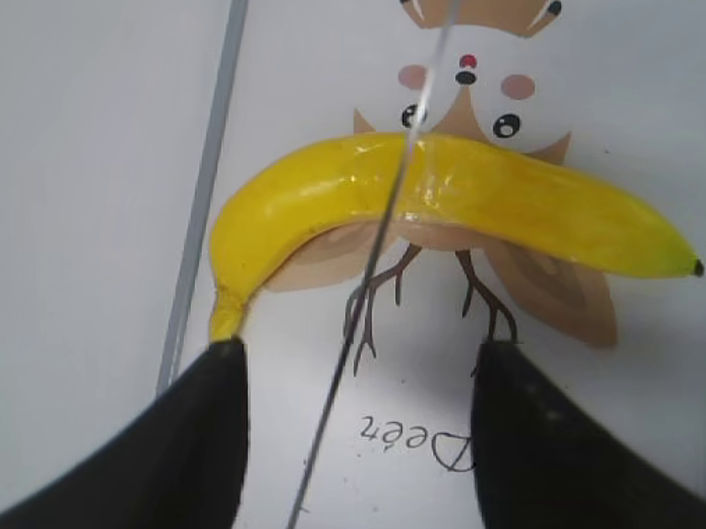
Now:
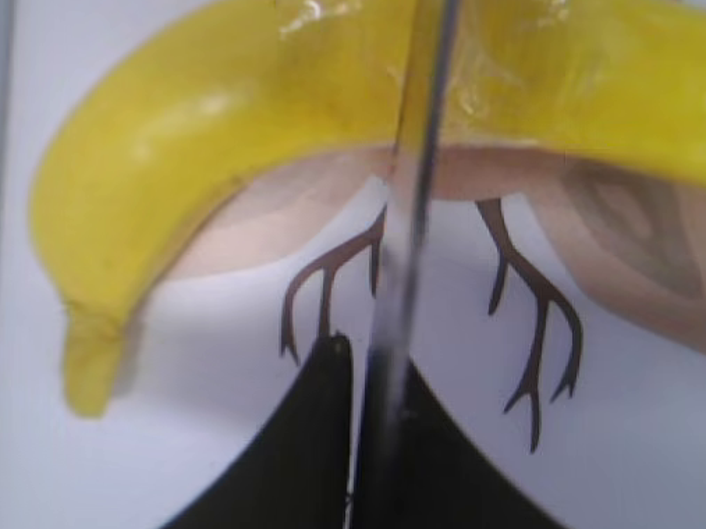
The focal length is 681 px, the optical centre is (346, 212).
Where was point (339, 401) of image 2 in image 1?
on the gripper
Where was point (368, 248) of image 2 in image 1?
[394, 277]
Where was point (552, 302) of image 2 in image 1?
[498, 310]
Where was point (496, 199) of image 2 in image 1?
[467, 251]
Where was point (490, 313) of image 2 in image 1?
[463, 316]
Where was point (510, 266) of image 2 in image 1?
[475, 289]
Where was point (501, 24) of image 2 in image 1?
[450, 157]
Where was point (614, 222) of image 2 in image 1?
[534, 265]
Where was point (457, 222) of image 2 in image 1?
[445, 262]
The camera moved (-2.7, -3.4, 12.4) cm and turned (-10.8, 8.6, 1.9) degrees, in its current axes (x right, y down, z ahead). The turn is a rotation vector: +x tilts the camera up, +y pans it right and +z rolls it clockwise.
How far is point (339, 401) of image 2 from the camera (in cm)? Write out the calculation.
In image 1: it moves with the camera, so can't triangulate
Depth by eye ~ 9.4 cm
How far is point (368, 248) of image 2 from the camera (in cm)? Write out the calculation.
In image 1: (394, 277)
Lens distortion: small
Corrected for the turn = (394, 277) rotated by (10.8, -8.6, -1.9) degrees = (291, 148)
Disparity in y = 148 - 248 = -100 px
Pixels from centre = 148 - 212 = -64 px
Depth = (focal length * move down - pixels from centre * move ahead) / disparity = (681 * (-3.4) - (-64) * 12.4) / (-100) = (-2315.4 - (-793.6)) / (-100) = -1521.8 / (-100) = 15.2 cm
